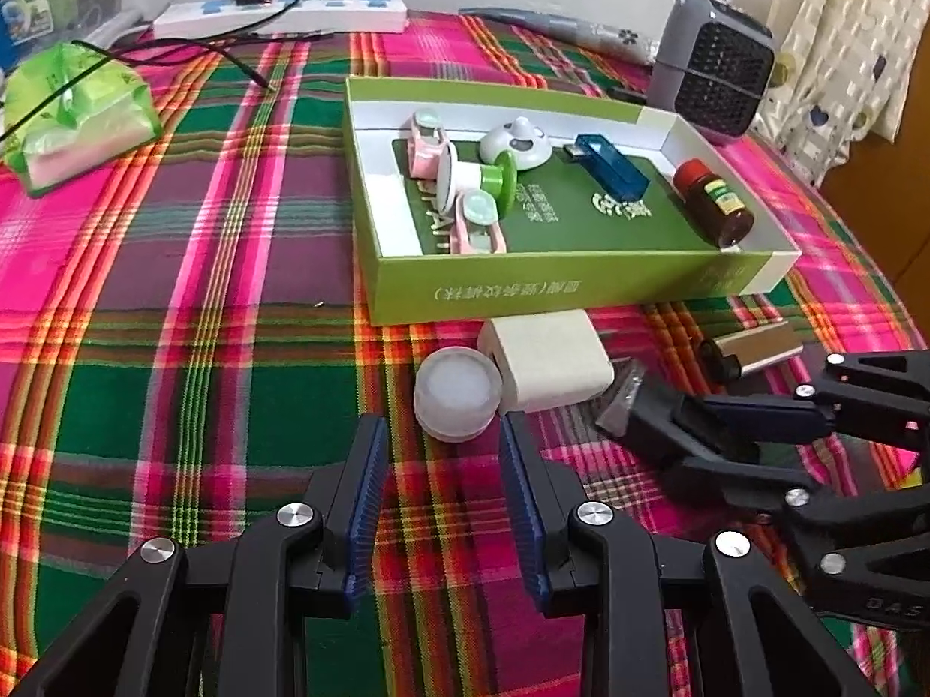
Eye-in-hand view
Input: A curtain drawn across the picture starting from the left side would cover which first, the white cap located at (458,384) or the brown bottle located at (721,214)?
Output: the white cap
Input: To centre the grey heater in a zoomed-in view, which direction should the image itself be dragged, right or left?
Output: left
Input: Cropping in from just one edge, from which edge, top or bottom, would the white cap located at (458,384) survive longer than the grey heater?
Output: top
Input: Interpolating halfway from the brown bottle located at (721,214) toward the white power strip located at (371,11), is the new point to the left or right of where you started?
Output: left
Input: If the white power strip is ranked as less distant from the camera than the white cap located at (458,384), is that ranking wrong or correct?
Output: wrong
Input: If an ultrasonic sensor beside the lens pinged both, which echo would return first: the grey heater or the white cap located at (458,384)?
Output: the white cap
